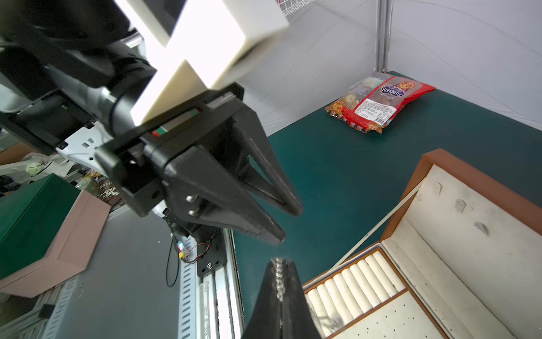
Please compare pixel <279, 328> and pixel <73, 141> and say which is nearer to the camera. Pixel <279, 328> is nearer the lens.
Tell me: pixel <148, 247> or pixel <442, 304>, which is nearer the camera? Pixel <442, 304>, it seems.
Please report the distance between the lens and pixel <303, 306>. Its depth is about 6.8 cm.
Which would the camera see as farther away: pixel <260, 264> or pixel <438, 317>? It would be pixel <260, 264>.
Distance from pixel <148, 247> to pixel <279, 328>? Approximately 63.3 cm.
